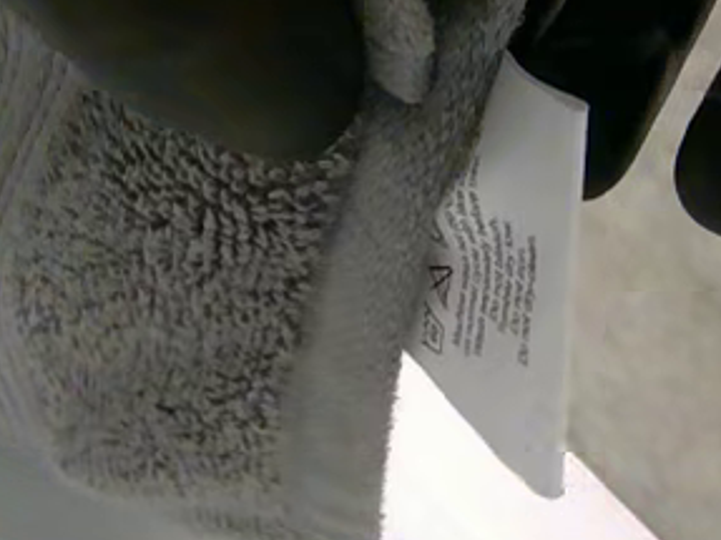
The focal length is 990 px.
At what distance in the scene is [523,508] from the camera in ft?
2.13

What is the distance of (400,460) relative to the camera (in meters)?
0.62

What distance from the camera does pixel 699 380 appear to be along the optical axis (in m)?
0.68

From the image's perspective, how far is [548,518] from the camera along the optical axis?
65.3 cm

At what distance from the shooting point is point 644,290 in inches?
27.02

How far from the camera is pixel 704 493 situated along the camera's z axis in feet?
2.26

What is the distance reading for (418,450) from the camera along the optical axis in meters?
0.64

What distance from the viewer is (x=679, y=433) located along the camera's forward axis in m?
0.69

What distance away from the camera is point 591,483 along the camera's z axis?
714 mm
